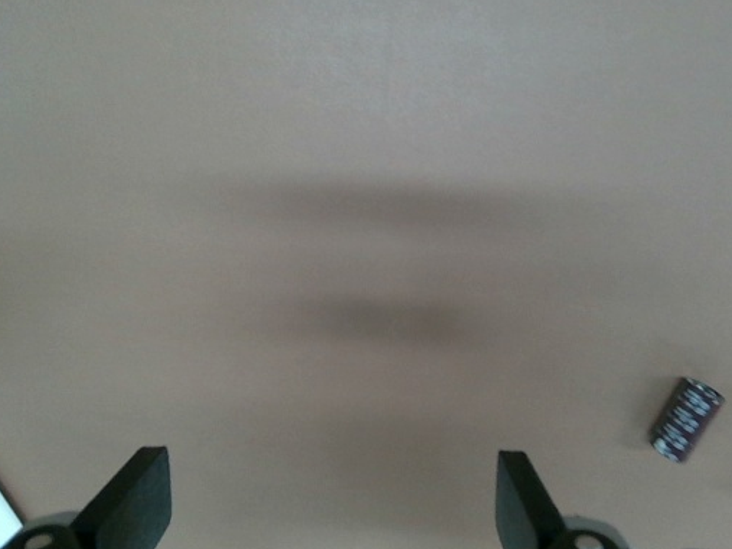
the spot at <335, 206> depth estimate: 423 mm.
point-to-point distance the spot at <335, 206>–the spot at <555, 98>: 177 mm.
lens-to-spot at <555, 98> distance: 389 mm.
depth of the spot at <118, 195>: 433 mm.
